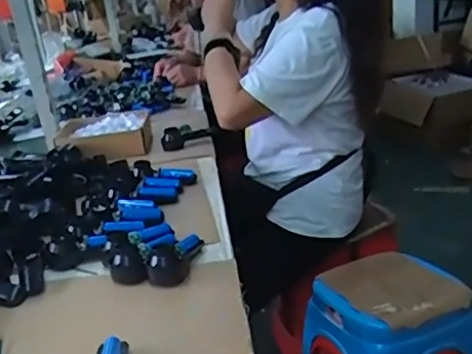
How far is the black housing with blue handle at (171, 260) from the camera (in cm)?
92.9
